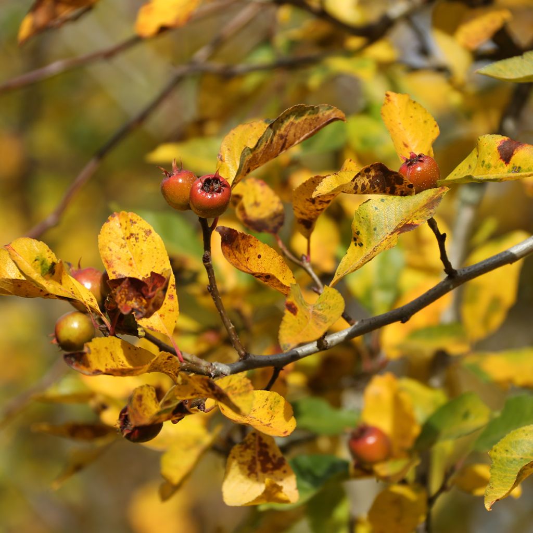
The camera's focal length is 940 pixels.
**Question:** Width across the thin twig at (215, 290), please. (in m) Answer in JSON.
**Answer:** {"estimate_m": 0.003}

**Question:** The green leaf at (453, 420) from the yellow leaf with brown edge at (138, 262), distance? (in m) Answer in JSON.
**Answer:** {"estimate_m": 0.147}

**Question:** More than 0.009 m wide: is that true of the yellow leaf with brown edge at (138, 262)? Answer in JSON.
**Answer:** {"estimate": true}

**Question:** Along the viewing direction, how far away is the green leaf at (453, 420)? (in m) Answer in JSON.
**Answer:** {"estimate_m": 0.367}

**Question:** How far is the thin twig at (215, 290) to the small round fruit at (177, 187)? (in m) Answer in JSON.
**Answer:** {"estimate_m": 0.034}

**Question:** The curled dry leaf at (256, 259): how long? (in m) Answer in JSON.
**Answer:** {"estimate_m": 0.028}

